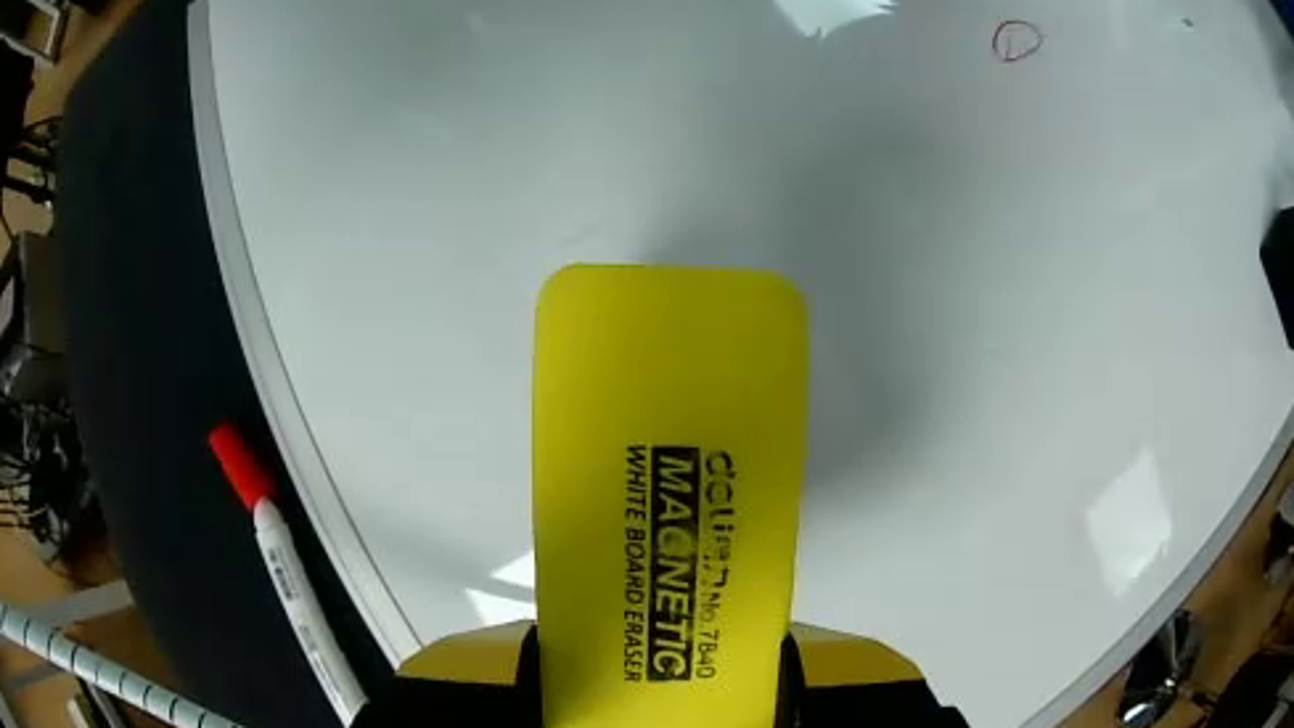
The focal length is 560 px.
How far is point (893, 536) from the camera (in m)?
0.173
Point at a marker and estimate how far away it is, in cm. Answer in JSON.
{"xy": [250, 480], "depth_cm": 17.6}
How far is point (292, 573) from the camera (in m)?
0.174
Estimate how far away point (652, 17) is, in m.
0.181
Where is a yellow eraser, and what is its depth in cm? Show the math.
Location: (673, 377)
Edges: (535, 532), (795, 532)
Apparent size = 795 − 535 = 260 px
Physical size ≈ 4.3 cm
Depth = focal length × physical size ÷ apparent size = 560 × 4.3 ÷ 260 = 9.3 cm
